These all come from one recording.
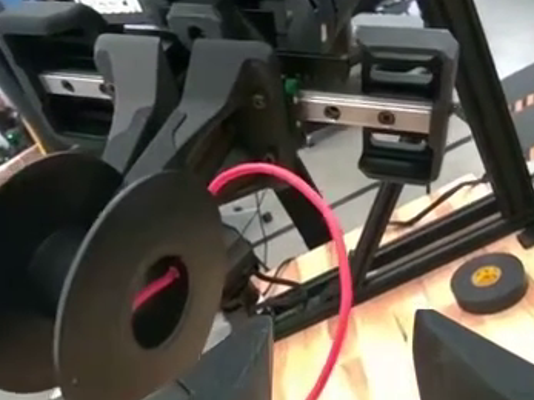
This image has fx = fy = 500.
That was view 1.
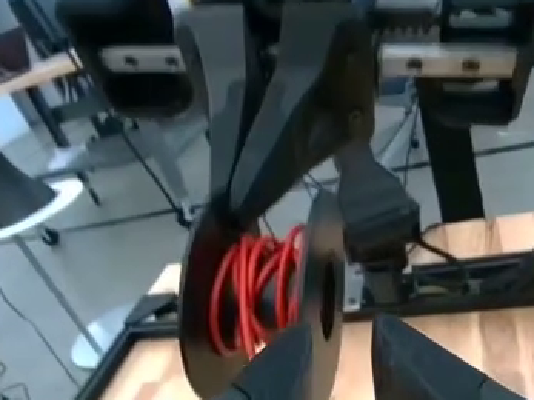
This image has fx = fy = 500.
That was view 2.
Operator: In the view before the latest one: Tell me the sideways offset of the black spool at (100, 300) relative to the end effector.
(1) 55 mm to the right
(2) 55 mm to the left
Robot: 2
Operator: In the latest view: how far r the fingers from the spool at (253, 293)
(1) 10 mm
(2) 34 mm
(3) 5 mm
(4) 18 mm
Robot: 2
